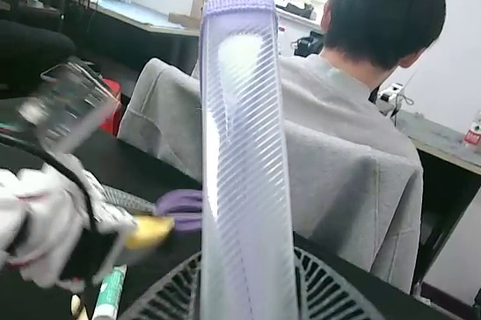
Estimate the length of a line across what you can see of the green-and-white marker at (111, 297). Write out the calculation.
Actual size ≈ 1.9 cm
Edge pixels: (99, 294), (120, 300)
Apparent size = √((120 - 99)² + (300 - 294)²) = 22 px
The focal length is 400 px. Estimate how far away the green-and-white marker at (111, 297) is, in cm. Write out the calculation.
Distance from the camera = focal length · actual size / apparent size = 400 · 1.9 / 22 = 34.5 cm
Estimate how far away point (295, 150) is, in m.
0.595
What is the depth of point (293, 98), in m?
0.629
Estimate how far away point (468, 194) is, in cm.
177.2
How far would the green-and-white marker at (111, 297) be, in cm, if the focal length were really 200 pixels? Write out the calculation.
Distance from the camera = focal length · actual size / apparent size = 200 · 1.9 / 22 = 17.3 cm
